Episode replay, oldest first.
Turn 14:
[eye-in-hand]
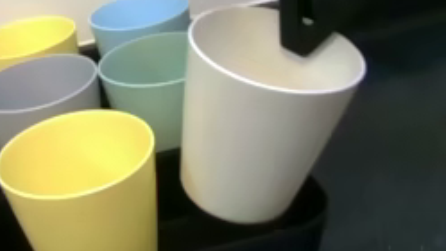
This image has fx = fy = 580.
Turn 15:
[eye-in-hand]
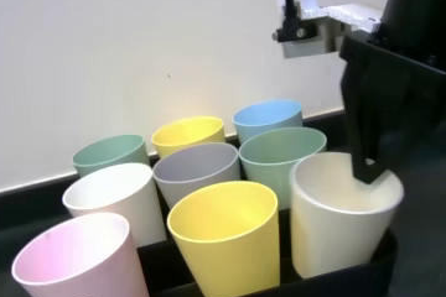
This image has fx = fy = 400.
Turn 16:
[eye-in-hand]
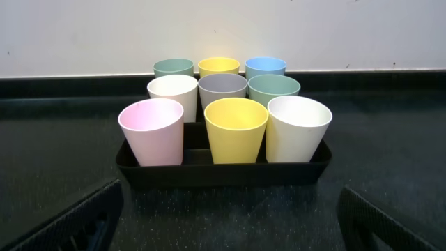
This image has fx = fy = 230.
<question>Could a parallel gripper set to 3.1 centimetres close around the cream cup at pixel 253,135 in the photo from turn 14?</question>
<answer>No</answer>
